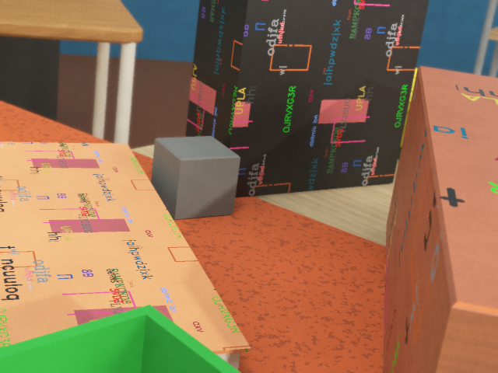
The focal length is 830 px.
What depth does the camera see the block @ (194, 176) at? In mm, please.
Approximately 305 mm
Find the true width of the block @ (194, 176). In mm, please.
Approximately 34 mm
